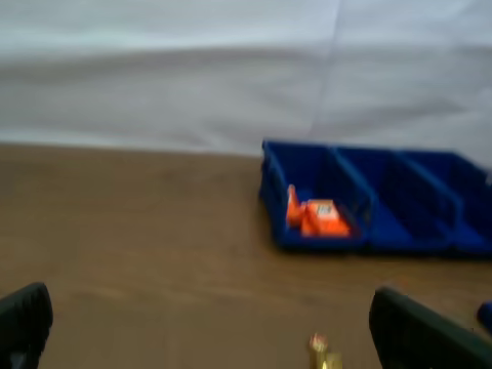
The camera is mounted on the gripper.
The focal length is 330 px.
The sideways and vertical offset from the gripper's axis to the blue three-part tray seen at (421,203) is 25.5 cm to the right and 13.2 cm down.
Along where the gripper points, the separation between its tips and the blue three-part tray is 30.8 cm.
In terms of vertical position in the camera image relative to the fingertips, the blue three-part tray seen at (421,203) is further up.
